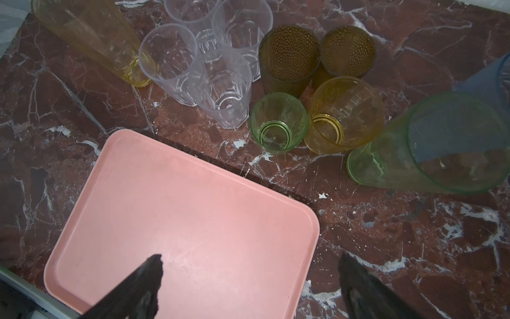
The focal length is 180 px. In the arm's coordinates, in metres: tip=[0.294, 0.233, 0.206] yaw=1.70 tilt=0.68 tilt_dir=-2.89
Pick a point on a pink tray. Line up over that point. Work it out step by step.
Pink tray: pixel (234, 236)
Going straight down, the gripper lands at: (258, 221)
Offset right in the picture ≈ -0.038 m
Offset up in the picture ≈ -0.021 m
Picture right, in the arm's axes = (cos(yaw), sin(yaw)) = (cos(1.70), sin(1.70)) = (-0.129, 0.992)
Picture up, in the arm's axes = (-sin(yaw), cos(yaw)) = (-0.992, -0.129)
Move = offset right × picture right + offset up × picture up = -0.038 × (-0.129, 0.992) + (-0.021) × (-0.992, -0.129) = (0.026, -0.035) m
Goal = tip + move = (0.294, 0.233) + (0.026, -0.035) = (0.320, 0.198) m
Distance to move = √(0.026² + (-0.035)²) = 0.044 m
Lined up to begin with (within 0.02 m)? 0.044 ≥ 0.02, so no
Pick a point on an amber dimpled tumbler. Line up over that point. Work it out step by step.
Amber dimpled tumbler: pixel (289, 52)
Going straight down, the gripper lands at: (258, 221)
Offset right in the picture ≈ 0.052 m
Offset up in the picture ≈ 0.230 m
Picture right, in the arm's axes = (cos(yaw), sin(yaw)) = (cos(1.70), sin(1.70)) = (-0.129, 0.992)
Picture up, in the arm's axes = (-sin(yaw), cos(yaw)) = (-0.992, -0.129)
Move = offset right × picture right + offset up × picture up = 0.052 × (-0.129, 0.992) + 0.230 × (-0.992, -0.129) = (-0.235, 0.022) m
Goal = tip + move = (0.294, 0.233) + (-0.235, 0.022) = (0.059, 0.255) m
Distance to move = √((-0.235)² + 0.022²) = 0.236 m
Lined up to begin with (within 0.02 m)? 0.236 ≥ 0.02, so no
